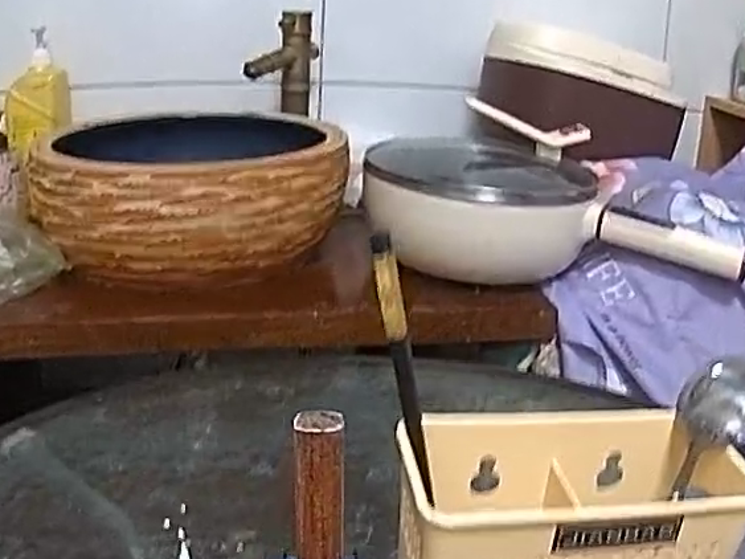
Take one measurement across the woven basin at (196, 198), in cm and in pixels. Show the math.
Physical size ≈ 35.3 cm
Opposite edges: (29, 201), (342, 201)
Size in the image = 342 - 29 = 313 px
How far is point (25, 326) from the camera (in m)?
0.793
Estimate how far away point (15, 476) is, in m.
0.552
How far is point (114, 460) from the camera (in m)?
0.580
